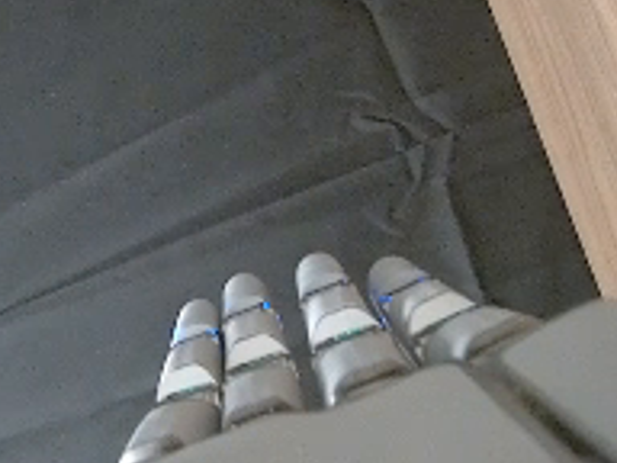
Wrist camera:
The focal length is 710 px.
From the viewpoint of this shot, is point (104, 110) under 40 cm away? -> No
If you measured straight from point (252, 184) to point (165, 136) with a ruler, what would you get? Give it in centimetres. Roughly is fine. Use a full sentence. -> Between point (252, 184) and point (165, 136), the distance is 8 cm.
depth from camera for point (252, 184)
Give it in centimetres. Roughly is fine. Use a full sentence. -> The estimated depth of point (252, 184) from the camera is 56 cm.
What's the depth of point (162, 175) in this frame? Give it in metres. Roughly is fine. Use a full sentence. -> The depth of point (162, 175) is 0.58 m.
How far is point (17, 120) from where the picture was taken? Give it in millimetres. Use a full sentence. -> The z-distance from the camera to point (17, 120) is 606 mm.
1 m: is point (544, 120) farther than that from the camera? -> No
